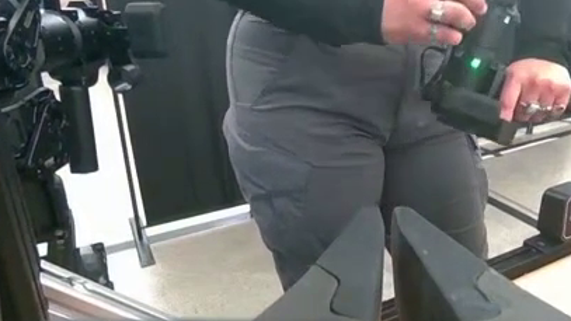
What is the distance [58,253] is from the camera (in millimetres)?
458

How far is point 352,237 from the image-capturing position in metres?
0.086

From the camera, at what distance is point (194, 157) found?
1594 mm

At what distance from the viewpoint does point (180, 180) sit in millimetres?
1602

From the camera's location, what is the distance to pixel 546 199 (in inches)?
16.81

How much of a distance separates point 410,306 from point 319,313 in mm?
33

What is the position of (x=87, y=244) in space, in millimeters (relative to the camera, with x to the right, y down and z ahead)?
(-205, 89, 505)

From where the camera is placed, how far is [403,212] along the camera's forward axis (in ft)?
0.329

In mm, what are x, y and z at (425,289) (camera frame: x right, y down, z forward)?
(24, 22, 74)

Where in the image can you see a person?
(355, 79)

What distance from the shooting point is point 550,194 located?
0.424 m

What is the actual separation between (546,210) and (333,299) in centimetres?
44.6

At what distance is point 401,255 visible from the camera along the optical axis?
0.295ft
